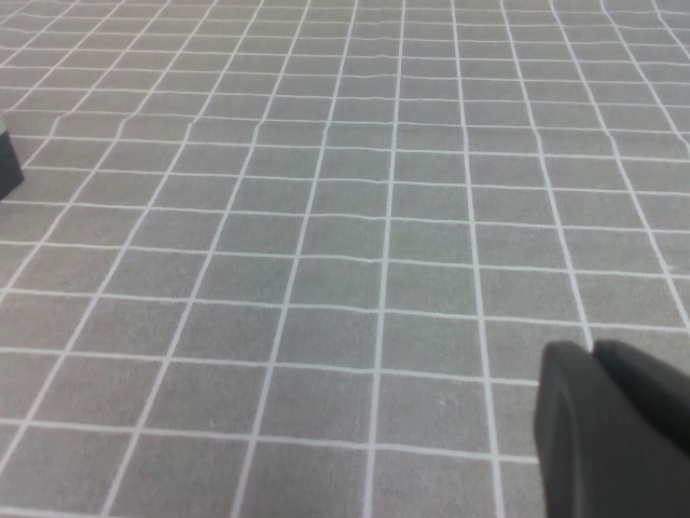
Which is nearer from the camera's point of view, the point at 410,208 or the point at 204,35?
the point at 410,208

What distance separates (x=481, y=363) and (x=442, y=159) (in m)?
0.17

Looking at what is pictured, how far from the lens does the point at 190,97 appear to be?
1.604 ft

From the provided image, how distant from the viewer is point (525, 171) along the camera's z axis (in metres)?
0.40

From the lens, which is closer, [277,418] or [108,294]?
[277,418]

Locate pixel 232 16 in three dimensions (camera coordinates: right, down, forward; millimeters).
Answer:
(-96, -231, 605)

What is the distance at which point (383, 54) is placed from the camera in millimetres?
534

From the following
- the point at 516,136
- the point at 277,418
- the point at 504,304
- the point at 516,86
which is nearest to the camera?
the point at 277,418

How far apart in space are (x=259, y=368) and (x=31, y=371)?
0.10m

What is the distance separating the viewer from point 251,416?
26.4cm

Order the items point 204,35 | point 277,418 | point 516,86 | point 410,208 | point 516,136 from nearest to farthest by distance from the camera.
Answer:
point 277,418
point 410,208
point 516,136
point 516,86
point 204,35

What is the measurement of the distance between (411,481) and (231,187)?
22.2 centimetres

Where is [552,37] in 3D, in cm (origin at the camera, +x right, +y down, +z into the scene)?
(18.1, -19.2, 54.9)

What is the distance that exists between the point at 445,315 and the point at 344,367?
57mm

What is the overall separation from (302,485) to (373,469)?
0.088ft

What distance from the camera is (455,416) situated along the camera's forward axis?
0.26m

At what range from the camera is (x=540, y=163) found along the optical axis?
0.40m

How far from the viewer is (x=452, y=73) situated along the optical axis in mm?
504

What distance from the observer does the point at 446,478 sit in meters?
0.24

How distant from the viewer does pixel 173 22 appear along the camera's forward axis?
1.985ft

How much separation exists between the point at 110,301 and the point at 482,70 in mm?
334

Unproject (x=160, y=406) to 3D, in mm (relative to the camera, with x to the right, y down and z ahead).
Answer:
(-73, 58, 270)

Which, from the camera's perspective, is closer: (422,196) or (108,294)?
(108,294)
